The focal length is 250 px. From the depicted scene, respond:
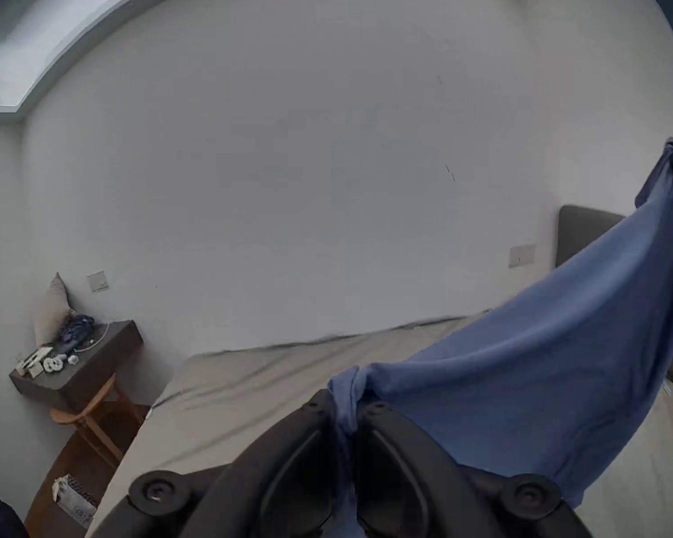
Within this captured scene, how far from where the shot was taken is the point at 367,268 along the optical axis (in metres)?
1.03

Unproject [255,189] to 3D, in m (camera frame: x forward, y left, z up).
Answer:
(0.919, 0.312, 0.306)

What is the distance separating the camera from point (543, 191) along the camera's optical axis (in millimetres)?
935

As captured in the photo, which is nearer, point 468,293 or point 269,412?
point 269,412

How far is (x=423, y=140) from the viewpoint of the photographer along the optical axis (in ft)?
2.89

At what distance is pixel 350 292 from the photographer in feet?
3.47

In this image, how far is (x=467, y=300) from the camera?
1.09m

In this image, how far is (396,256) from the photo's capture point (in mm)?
1019

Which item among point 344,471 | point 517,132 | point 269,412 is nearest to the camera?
point 344,471

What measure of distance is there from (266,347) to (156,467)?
2.347ft

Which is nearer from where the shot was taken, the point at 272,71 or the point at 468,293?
the point at 272,71

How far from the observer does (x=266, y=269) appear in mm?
1015

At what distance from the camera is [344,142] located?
878 mm

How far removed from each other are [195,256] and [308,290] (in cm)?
51.1

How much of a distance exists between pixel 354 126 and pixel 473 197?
1.855 feet

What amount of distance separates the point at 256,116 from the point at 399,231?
72.2 cm

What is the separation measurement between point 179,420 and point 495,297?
1473 millimetres

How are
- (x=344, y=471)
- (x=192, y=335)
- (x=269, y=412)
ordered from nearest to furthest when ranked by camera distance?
(x=344, y=471)
(x=269, y=412)
(x=192, y=335)

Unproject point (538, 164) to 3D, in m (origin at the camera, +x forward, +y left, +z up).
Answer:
(0.895, -0.950, 0.515)

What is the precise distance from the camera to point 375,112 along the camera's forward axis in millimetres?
844

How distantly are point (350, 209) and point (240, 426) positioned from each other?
86.5 centimetres

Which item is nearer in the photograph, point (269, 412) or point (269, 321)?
point (269, 412)

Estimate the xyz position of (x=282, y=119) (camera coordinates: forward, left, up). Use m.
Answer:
(0.842, 0.205, 0.563)
